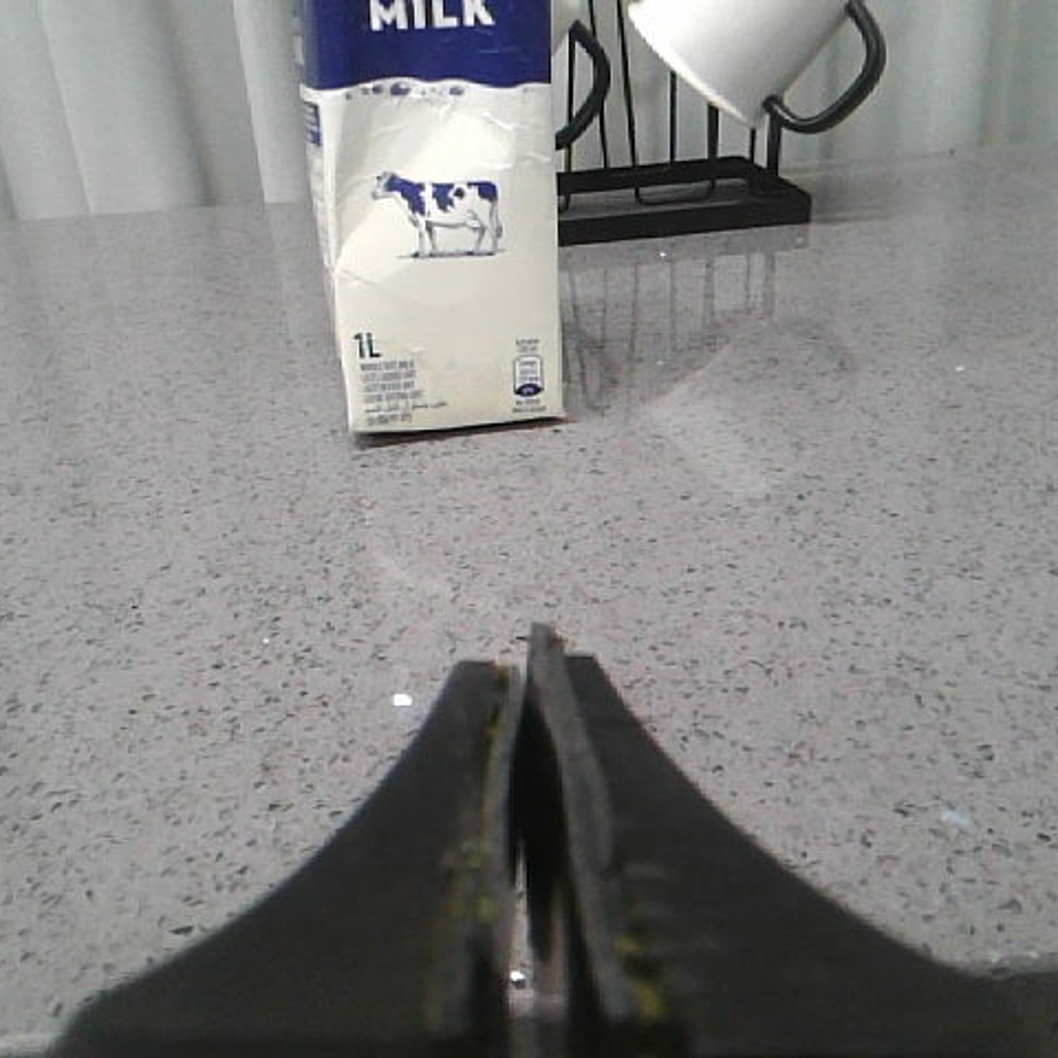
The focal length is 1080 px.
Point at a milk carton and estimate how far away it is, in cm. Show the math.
Location: (424, 93)
Opposite edges: (318, 217), (554, 209)
Apparent size = sqrt((554 - 318)^2 + (217 - 209)^2) = 236 px
Physical size: about 7.2 cm
Distance = focal length * physical size / apparent size = 1080 * 7.2 / 236 = 32.9 cm
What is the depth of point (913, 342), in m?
0.417
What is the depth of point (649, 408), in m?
0.377
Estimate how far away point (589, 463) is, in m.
0.341
